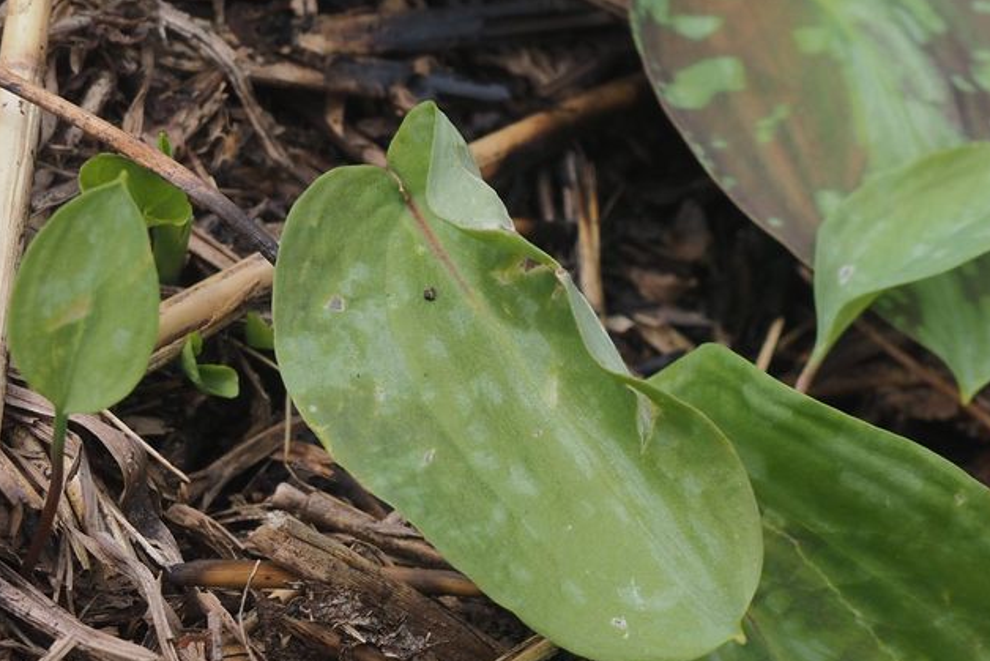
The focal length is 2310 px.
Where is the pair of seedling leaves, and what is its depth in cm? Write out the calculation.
Pixel: (101, 294)
Edges: (55, 464), (166, 142)
Size in the image = sqrt((166 - 55)^2 + (464 - 142)^2) = 341 px
Actual size: about 3.1 cm
Distance = focal length * actual size / size in the image = 2310 * 3.1 / 341 = 21.0 cm
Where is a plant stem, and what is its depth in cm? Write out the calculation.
Pixel: (49, 492)
Edges: (35, 563), (63, 415)
Size in the image = sqrt((63 - 35)^2 + (563 - 415)^2) = 151 px
Actual size: about 1.5 cm
Distance = focal length * actual size / size in the image = 2310 * 1.5 / 151 = 22.9 cm
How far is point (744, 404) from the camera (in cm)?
23.7
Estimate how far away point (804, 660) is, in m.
0.243
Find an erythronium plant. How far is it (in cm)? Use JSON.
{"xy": [766, 597], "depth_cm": 24.3}
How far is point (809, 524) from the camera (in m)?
0.242
